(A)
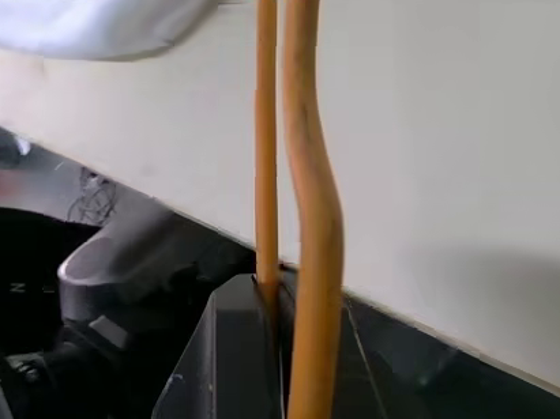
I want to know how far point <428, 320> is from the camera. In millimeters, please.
I'd say 141 mm.

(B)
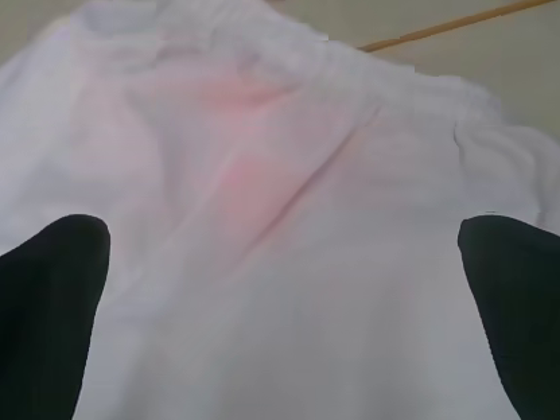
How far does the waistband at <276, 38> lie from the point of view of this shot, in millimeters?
295 mm or so.

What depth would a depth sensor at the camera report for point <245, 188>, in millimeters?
Maybe 244 mm.

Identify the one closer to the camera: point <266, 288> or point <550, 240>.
Point <550, 240> is nearer.

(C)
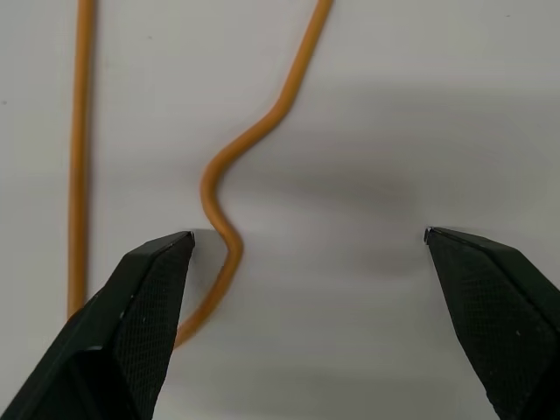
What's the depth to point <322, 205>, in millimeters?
About 102 mm from the camera.

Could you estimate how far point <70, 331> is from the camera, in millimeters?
60 mm or so.

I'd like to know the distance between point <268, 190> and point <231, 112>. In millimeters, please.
Straight line: 25 mm.

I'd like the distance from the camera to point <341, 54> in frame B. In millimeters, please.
296 mm, roughly.

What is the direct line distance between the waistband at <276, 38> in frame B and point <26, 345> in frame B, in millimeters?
Somewhere around 259 mm.

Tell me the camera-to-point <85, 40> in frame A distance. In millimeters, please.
Depth: 238 mm.

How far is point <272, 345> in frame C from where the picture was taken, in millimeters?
102 mm from the camera.

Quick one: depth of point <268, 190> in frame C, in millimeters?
102 mm, roughly.

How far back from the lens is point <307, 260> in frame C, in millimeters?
102 mm, roughly.

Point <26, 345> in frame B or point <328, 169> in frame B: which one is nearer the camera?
Point <26, 345> in frame B is closest.

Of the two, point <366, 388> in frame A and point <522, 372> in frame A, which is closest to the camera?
Going with point <366, 388> in frame A.

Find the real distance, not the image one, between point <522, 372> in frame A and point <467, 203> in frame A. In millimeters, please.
Close to 41 mm.

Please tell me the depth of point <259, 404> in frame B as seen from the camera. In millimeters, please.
Its depth is about 187 mm.

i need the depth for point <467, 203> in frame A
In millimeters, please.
That's 136 mm.

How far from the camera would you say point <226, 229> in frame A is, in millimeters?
Around 190 mm.

